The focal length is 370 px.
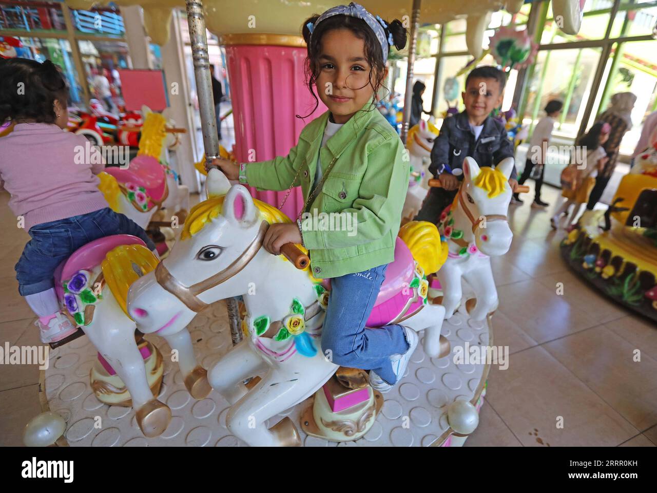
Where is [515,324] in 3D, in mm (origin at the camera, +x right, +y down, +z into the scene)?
(1165, 489, 2299)

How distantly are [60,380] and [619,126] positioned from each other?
14.3ft

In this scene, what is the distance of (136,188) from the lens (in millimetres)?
2244

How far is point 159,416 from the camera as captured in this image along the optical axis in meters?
1.28

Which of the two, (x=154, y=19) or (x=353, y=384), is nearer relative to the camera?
(x=353, y=384)

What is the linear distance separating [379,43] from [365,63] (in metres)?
0.06

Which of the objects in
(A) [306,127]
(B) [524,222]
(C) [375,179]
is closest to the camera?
(C) [375,179]

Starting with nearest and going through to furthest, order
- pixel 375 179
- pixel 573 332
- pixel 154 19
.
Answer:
pixel 375 179 < pixel 154 19 < pixel 573 332

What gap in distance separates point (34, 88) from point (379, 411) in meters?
1.61

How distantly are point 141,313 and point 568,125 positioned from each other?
8999 millimetres

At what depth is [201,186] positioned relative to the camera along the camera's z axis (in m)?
4.54

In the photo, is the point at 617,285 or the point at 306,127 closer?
the point at 306,127

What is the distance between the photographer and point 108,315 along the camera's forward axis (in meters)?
1.17

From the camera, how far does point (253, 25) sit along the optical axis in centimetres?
124

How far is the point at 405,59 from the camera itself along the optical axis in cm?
549

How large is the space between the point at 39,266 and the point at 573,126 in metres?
8.92

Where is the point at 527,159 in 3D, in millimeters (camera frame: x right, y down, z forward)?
(2561, -1119, 4742)

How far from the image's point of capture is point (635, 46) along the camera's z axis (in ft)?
16.3

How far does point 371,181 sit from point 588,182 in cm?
361

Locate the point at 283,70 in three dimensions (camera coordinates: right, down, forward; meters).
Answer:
(-0.18, -0.70, 1.48)

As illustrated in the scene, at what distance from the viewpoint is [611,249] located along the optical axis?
267cm

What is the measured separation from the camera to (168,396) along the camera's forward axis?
4.74 feet

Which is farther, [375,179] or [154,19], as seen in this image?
[154,19]
